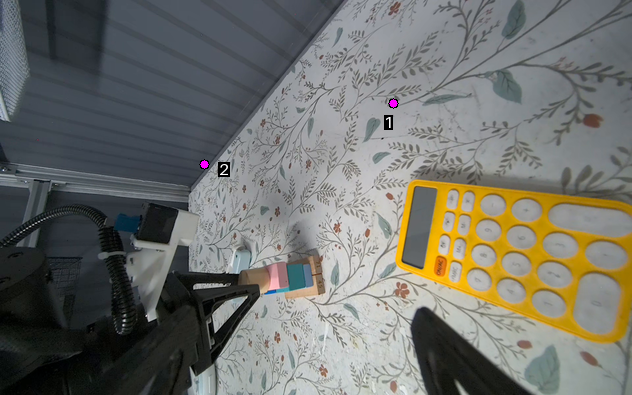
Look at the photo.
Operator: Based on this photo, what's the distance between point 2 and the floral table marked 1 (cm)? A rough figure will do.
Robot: 66 cm.
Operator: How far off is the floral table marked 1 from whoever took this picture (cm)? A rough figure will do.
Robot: 27 cm.
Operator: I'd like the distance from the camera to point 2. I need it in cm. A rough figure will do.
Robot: 76 cm.
